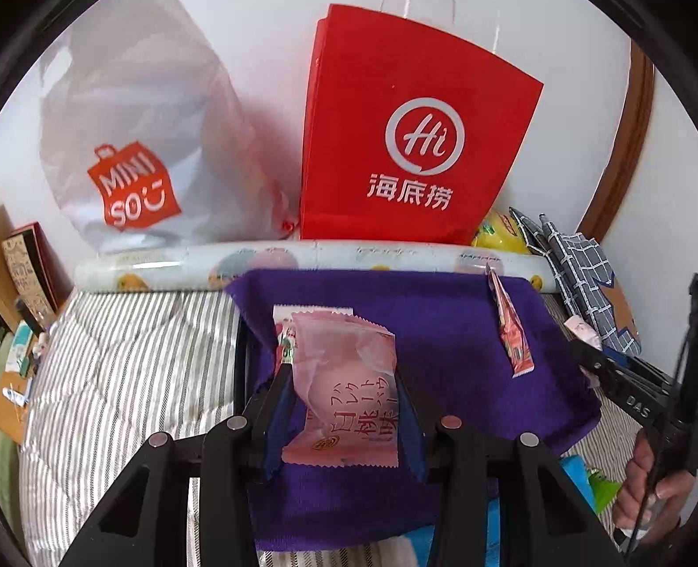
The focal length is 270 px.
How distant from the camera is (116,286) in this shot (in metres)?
0.197

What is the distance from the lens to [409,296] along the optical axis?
262 millimetres

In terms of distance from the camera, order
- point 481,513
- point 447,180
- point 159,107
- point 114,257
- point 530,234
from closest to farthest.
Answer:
1. point 481,513
2. point 159,107
3. point 114,257
4. point 447,180
5. point 530,234

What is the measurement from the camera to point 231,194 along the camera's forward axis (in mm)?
224

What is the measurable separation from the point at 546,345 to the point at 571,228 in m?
0.476

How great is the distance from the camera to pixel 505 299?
246 millimetres

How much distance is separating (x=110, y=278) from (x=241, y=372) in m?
0.182

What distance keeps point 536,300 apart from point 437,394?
0.641ft

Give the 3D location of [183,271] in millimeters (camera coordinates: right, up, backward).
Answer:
(-149, 13, -212)

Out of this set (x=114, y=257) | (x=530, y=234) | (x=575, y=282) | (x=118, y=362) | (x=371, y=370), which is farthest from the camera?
(x=530, y=234)

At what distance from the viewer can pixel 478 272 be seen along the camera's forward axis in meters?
0.280

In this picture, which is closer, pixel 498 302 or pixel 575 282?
pixel 498 302

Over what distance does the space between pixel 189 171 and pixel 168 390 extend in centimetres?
17.6

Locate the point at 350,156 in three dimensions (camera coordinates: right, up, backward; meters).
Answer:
(0.002, 0.122, -0.241)

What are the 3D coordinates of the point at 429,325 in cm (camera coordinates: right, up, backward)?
(7.8, -4.0, -25.2)

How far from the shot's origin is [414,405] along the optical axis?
0.080 meters

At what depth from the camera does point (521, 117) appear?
20.5cm

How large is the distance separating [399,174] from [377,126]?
5.7 centimetres

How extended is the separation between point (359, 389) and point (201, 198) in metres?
0.205

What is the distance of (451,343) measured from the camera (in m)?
0.241

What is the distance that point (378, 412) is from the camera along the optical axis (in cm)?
9.4

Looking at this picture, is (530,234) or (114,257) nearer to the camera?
(114,257)
